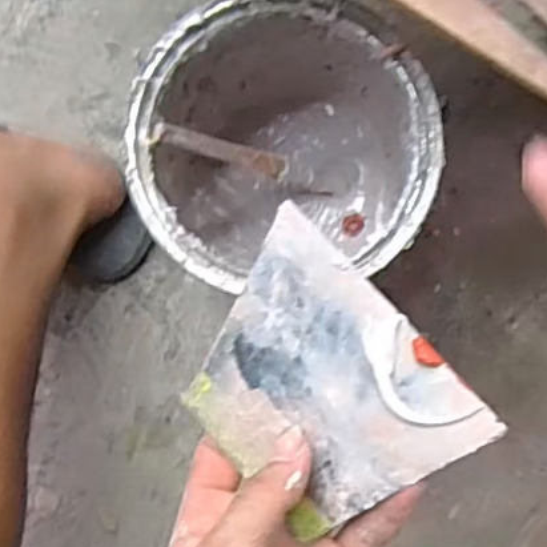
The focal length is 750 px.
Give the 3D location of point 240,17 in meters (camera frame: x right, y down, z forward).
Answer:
(-0.017, -0.137, 0.399)

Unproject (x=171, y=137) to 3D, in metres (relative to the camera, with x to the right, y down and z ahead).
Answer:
(-0.054, -0.074, 0.408)

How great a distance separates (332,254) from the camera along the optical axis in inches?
11.30

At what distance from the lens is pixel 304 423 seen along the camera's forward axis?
29.8cm

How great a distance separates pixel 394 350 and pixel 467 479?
350mm

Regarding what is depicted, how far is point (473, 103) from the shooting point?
575 mm

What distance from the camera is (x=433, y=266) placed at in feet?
1.908

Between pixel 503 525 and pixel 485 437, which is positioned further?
pixel 503 525

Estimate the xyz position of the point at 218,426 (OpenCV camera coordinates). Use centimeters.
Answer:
(-2.2, 6.4, 32.0)

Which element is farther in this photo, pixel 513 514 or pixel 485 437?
pixel 513 514

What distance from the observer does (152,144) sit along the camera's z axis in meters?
0.397

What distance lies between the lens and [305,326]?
0.296 meters

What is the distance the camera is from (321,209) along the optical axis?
1.801 ft

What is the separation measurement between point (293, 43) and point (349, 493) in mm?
312

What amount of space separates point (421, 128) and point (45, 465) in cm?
40.3

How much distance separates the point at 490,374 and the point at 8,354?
35.1 cm

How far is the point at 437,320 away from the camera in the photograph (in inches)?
22.91

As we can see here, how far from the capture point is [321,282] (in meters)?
0.289

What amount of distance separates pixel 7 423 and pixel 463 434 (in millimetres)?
283

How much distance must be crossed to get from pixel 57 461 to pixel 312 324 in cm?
38.1
